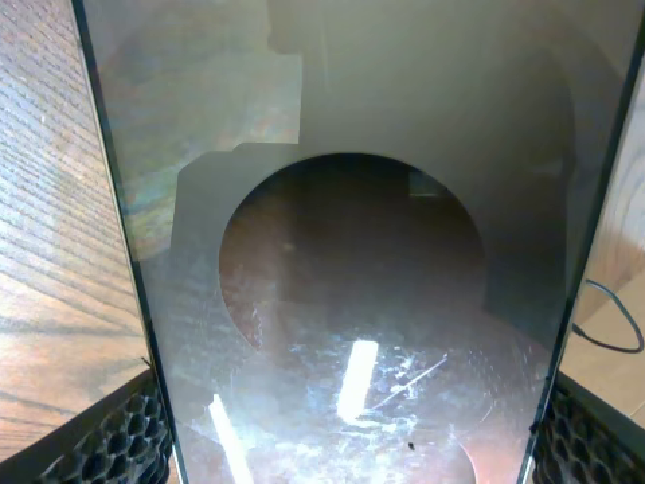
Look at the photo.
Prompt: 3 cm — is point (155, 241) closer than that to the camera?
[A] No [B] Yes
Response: A

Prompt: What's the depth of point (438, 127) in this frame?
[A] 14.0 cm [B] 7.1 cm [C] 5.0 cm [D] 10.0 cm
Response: B

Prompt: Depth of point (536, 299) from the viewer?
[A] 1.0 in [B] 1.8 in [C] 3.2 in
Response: C

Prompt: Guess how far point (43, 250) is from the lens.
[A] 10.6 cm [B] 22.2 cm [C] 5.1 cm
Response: B

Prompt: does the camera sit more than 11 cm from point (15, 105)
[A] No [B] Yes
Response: B

